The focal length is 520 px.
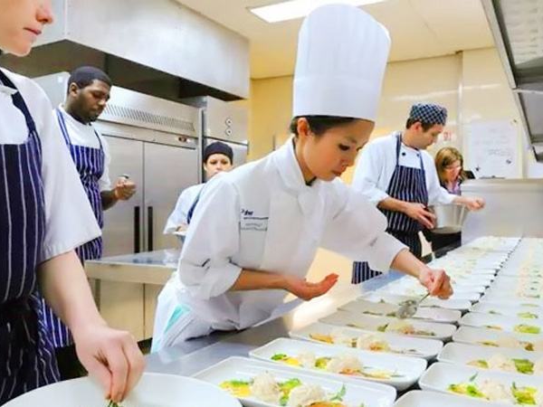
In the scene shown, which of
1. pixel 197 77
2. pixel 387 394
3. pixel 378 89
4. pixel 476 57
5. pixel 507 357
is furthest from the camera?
pixel 476 57

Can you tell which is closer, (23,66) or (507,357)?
(507,357)

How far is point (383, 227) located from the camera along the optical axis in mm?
1674

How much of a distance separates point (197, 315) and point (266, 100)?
524cm

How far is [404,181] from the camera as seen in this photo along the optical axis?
295 centimetres

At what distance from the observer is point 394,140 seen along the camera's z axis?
9.77 feet

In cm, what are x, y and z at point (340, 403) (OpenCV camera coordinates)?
(10, 28, 74)

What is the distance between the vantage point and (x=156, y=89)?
459 cm

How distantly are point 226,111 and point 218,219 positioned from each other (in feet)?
11.0

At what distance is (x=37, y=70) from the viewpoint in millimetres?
3732

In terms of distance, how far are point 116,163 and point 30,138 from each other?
2751 millimetres

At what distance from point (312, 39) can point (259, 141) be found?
15.9ft

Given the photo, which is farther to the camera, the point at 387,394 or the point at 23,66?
the point at 23,66

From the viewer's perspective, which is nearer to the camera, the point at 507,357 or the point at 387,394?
the point at 387,394

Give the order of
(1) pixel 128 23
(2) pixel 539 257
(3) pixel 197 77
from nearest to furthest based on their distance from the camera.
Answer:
(2) pixel 539 257 < (1) pixel 128 23 < (3) pixel 197 77

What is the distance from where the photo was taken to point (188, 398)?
2.16ft

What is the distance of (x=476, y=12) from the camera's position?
4174 mm

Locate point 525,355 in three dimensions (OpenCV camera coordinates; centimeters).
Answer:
(48, 29, 100)

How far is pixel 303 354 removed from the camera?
0.94 metres

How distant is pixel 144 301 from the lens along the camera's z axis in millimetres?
3154

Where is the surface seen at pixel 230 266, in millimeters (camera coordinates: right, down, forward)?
(-98, 150, 1239)

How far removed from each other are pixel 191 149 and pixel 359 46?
9.52 feet

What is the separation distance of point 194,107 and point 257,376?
12.1 ft
